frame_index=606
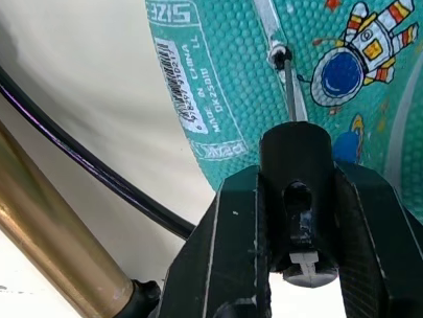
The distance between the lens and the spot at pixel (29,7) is 18.3 cm.
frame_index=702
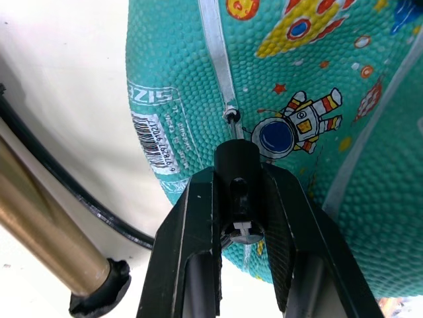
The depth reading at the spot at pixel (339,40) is 8.7 cm.
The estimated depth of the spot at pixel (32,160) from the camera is 15.9 cm.
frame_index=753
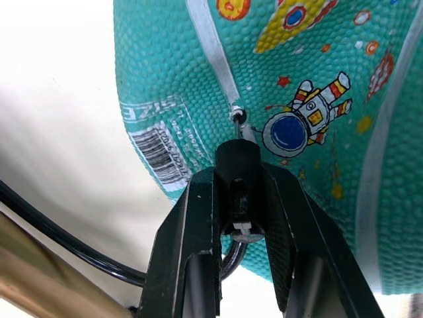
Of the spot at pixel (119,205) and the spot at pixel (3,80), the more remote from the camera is the spot at pixel (119,205).
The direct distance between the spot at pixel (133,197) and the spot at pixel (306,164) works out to 11.2 cm.
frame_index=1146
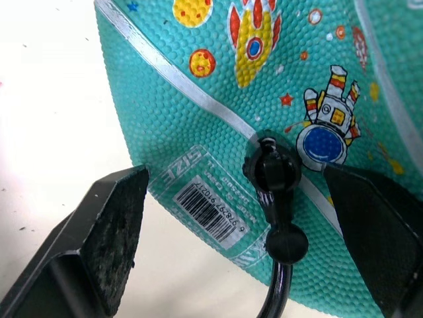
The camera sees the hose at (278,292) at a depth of 9.4 cm.
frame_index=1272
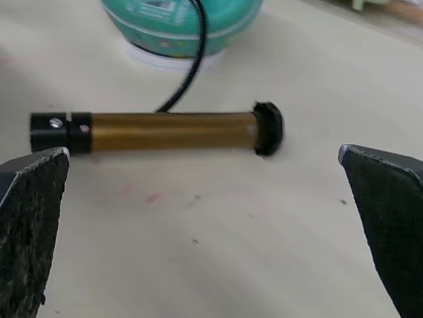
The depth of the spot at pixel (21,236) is 7.0 cm.
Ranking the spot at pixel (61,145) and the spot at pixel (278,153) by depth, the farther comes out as the spot at pixel (278,153).
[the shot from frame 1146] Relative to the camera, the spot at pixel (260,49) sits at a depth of 8.7 cm.
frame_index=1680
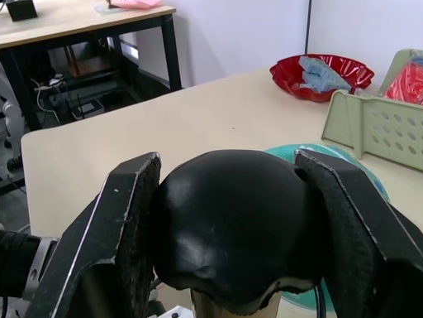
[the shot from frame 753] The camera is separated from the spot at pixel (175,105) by 9.2 cm.
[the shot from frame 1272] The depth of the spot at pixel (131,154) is 30.8 cm.
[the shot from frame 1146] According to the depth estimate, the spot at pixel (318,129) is 9.6 cm from the camera.
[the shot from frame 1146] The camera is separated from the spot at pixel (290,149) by 9.2 cm.
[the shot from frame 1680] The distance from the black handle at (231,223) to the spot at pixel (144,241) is 2.1 cm.
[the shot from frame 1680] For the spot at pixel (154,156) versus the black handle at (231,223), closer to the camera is the black handle at (231,223).
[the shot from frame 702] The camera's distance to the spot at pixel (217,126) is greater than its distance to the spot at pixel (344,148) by 2.1 cm.
